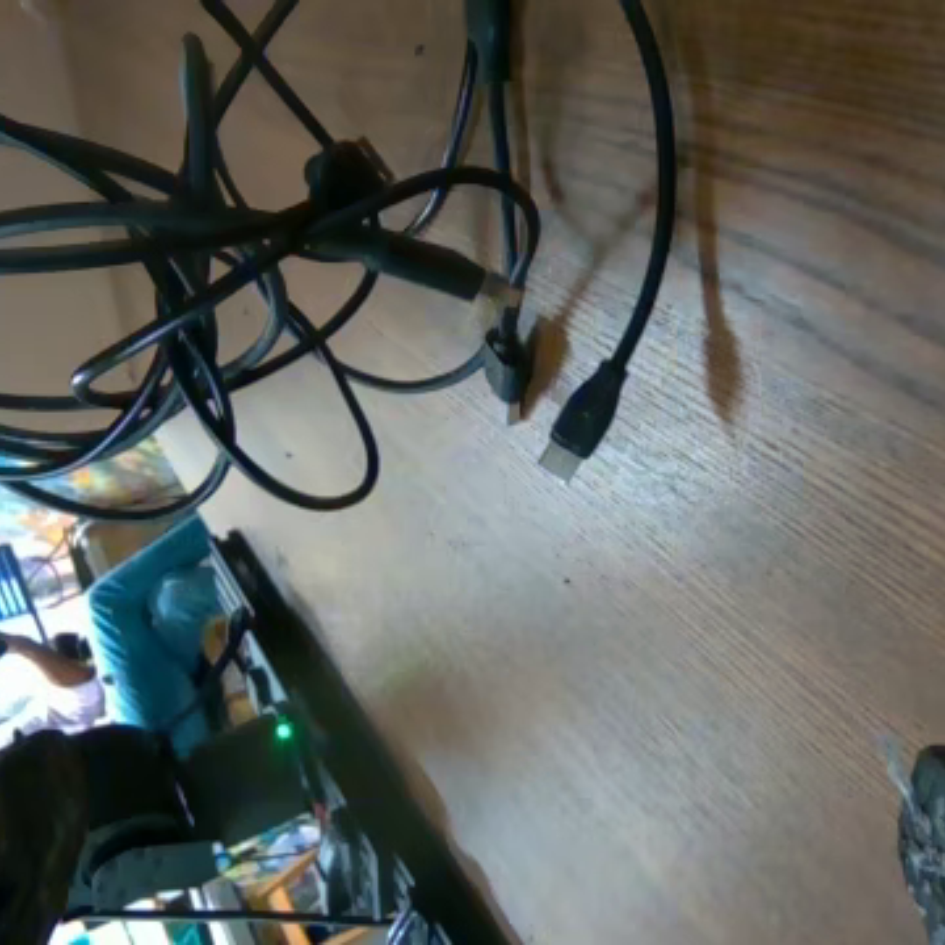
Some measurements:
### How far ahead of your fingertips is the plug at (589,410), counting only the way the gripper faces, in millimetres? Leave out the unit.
130

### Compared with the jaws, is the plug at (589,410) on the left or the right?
right

